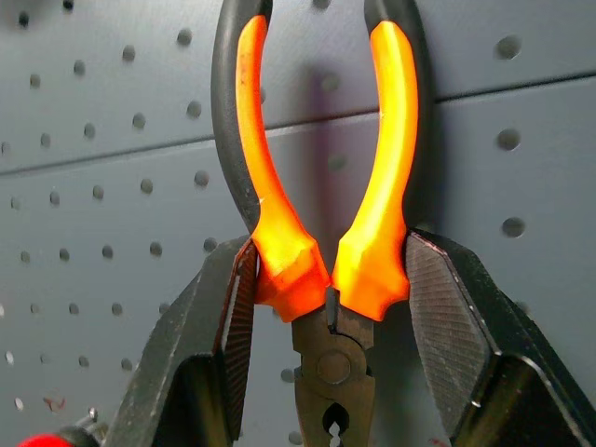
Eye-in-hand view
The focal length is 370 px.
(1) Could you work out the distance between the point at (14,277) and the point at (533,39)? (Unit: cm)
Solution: Approx. 24.2 cm
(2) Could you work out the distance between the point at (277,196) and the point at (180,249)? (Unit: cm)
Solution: Approx. 7.5 cm
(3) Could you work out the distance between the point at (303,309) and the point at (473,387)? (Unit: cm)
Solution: Approx. 4.1 cm
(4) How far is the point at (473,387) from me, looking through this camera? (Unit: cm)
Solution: Approx. 6.2 cm
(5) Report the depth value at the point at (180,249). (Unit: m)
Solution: Approx. 0.150 m
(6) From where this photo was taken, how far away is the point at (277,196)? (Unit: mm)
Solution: Approx. 90 mm
